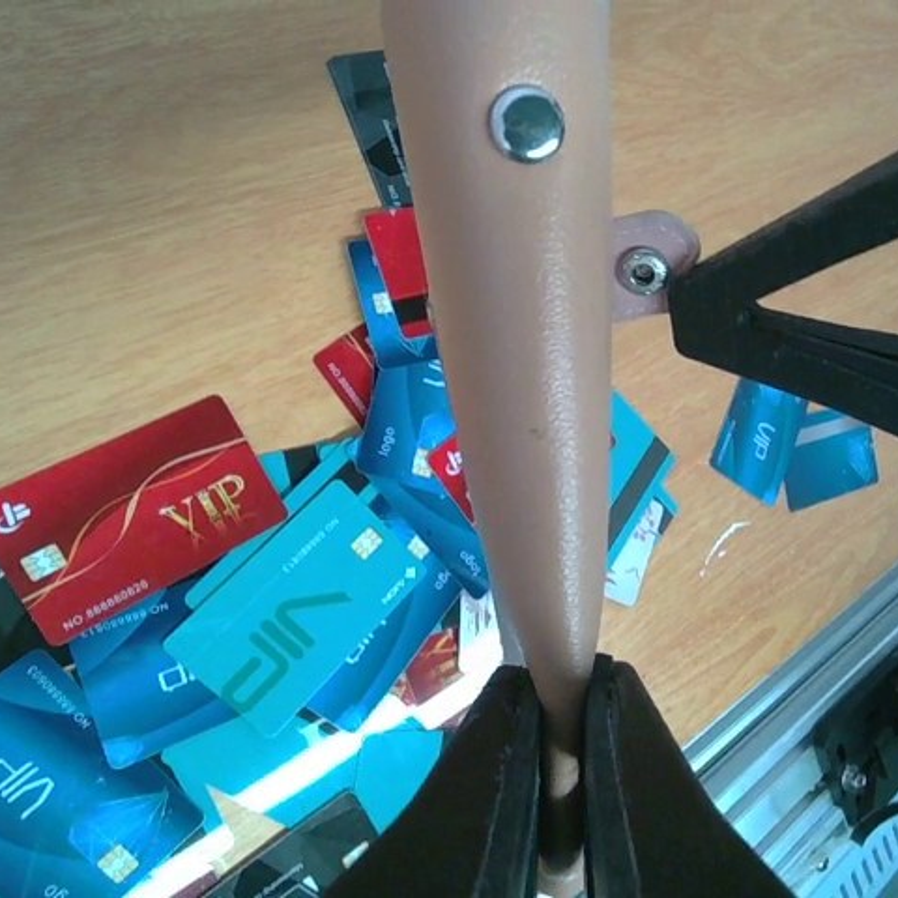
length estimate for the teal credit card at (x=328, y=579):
85 millimetres
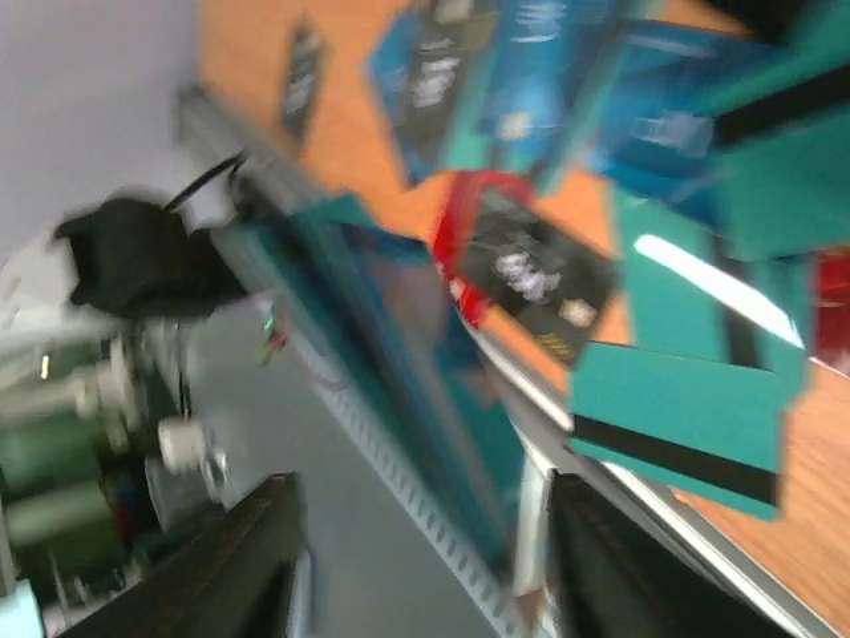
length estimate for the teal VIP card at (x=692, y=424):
82 millimetres
